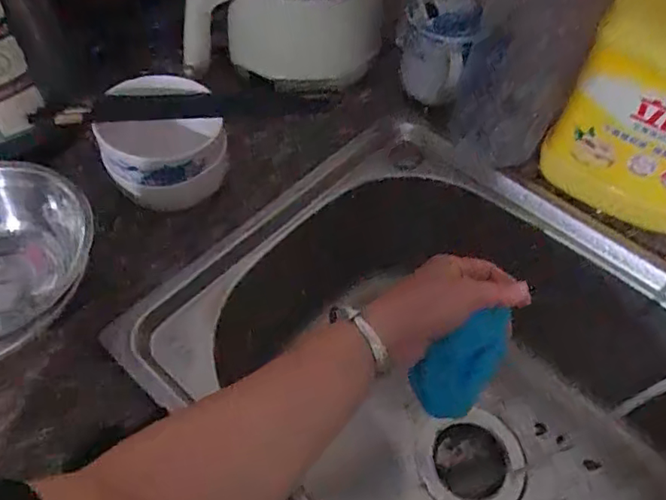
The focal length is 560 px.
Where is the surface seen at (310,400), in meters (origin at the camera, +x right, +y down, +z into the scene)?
(-0.014, 0.093, 0.350)

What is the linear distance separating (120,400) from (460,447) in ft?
1.177

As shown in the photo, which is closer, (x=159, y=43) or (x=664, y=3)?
(x=664, y=3)

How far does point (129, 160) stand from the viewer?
1.427 feet

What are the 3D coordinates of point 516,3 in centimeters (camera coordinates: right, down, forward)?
(16.0, -21.5, 49.1)

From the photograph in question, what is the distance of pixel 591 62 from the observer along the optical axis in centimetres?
44.7

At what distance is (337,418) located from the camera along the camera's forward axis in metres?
0.353

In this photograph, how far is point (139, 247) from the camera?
18.80 inches

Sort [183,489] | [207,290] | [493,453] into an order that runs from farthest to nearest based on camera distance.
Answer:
[493,453] → [207,290] → [183,489]

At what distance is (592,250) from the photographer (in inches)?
20.17

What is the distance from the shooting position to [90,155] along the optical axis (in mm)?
496

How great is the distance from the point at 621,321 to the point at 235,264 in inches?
13.85

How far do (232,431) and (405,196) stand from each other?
0.308 metres

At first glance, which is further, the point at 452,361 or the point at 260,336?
the point at 260,336

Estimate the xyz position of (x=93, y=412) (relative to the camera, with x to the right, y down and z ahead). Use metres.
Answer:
(-0.172, 0.117, 0.405)

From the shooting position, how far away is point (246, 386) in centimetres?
35.4

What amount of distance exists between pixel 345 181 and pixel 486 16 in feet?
0.645

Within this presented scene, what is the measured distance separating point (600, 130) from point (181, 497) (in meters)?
0.418

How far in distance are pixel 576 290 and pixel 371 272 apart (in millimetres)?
191

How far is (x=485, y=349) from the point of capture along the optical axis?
411 millimetres

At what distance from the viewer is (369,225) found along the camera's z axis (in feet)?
1.787

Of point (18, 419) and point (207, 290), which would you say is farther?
point (207, 290)

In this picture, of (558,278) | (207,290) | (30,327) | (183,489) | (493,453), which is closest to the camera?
(183,489)
